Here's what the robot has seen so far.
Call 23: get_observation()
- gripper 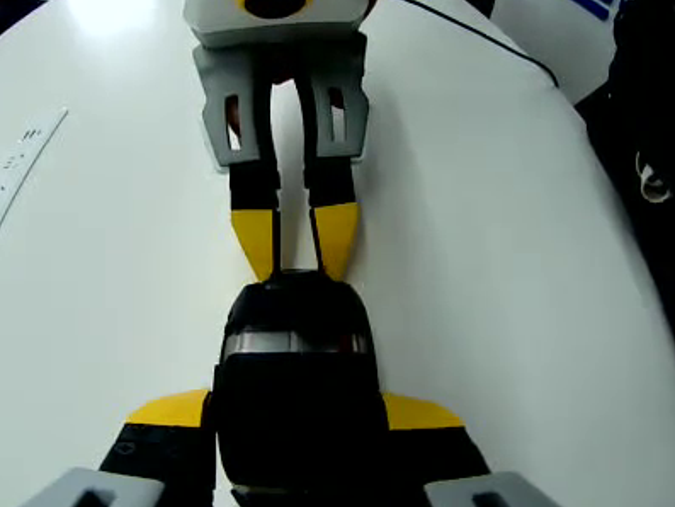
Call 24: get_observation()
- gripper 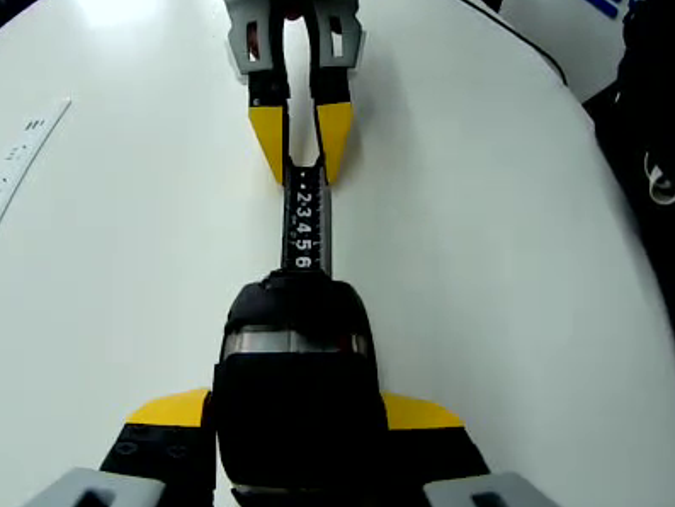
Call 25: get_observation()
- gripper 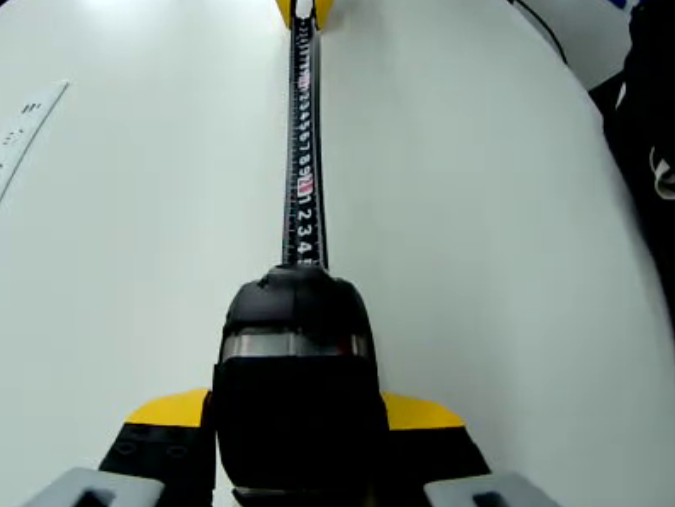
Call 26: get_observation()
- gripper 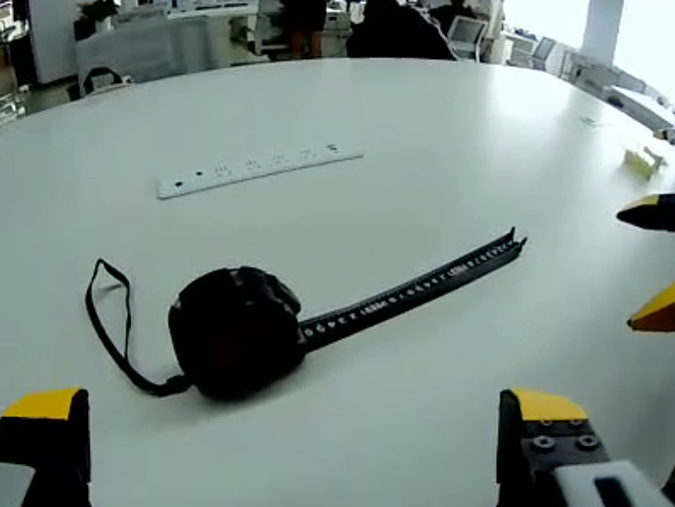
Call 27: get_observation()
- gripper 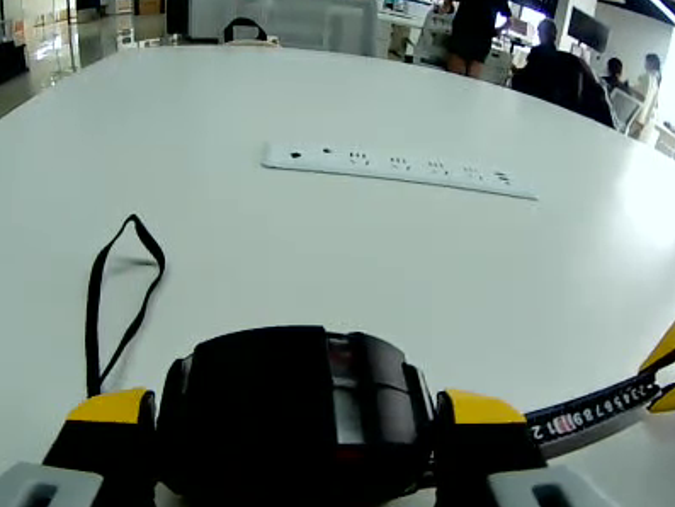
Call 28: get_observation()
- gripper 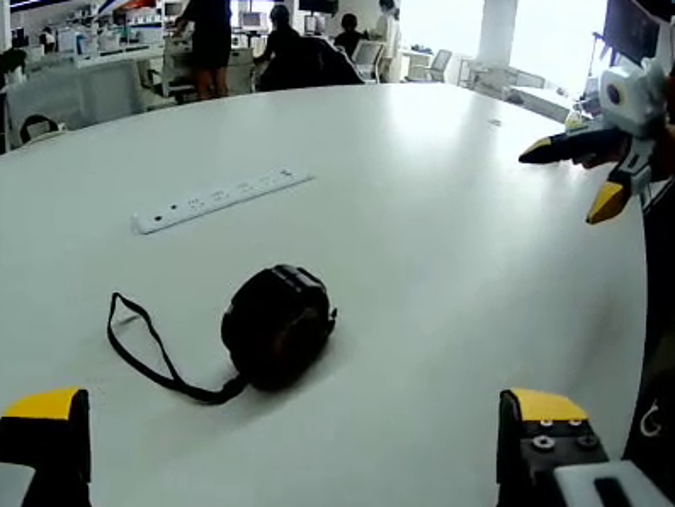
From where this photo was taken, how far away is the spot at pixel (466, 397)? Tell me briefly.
The depth of the spot at pixel (466, 397) is 28.5 cm.
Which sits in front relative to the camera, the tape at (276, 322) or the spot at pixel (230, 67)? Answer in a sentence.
Between the spot at pixel (230, 67) and the tape at (276, 322), the nearer to the camera turns out to be the tape at (276, 322).
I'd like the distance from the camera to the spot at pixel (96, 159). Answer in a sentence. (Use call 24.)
The range from the camera to the spot at pixel (96, 159) is 22.8 cm.
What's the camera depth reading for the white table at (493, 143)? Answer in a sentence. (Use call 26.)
The camera sees the white table at (493, 143) at a depth of 62.1 cm.
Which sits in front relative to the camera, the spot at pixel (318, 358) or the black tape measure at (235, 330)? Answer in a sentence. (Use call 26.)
When the spot at pixel (318, 358) and the black tape measure at (235, 330) are compared by distance to the camera, the closer is the black tape measure at (235, 330).
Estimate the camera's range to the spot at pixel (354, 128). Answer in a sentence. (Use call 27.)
Along the camera's viewing axis, the spot at pixel (354, 128) is 40.4 cm out.
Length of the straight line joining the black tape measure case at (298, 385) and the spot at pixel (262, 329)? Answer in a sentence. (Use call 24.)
A string stretched from the black tape measure case at (298, 385) to the spot at pixel (262, 329) would measure 1.7 cm.
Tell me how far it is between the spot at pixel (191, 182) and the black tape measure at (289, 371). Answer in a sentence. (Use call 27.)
A straight line from the spot at pixel (191, 182) to the black tape measure at (289, 371) would be 23.8 cm long.
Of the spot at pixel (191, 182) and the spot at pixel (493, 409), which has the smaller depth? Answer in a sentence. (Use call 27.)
Between the spot at pixel (191, 182) and the spot at pixel (493, 409), the one more in the foreground is the spot at pixel (493, 409).
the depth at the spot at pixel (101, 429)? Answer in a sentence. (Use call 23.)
Along the camera's viewing axis, the spot at pixel (101, 429) is 13.5 cm out.
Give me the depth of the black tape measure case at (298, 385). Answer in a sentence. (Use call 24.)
From the look of it, the black tape measure case at (298, 385) is 7.9 cm from the camera.
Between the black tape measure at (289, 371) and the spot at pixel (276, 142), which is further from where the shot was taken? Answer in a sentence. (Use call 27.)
As for the spot at pixel (276, 142) and the black tape measure at (289, 371), the farther away is the spot at pixel (276, 142).
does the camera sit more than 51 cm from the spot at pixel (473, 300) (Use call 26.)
No.
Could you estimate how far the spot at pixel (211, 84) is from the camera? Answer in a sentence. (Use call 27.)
Relative to the camera, the spot at pixel (211, 84) sits at a depth of 47.4 cm.
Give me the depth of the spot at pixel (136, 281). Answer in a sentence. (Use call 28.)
The spot at pixel (136, 281) is at a depth of 34.7 cm.
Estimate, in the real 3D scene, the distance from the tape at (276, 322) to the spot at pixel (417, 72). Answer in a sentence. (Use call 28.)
From the tape at (276, 322) to the spot at pixel (417, 72) it is 552.5 cm.
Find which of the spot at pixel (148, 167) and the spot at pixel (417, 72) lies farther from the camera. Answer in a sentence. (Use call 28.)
Looking at the spot at pixel (148, 167) and the spot at pixel (417, 72), the one further back is the spot at pixel (417, 72).
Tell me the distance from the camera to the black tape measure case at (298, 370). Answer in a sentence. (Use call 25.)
The black tape measure case at (298, 370) sits 8.2 cm from the camera.
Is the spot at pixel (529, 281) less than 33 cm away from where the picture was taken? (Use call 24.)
Yes.
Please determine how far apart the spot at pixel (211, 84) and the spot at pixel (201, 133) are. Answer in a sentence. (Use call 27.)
A straight line from the spot at pixel (211, 84) to the spot at pixel (201, 133) would be 19.1 cm long.
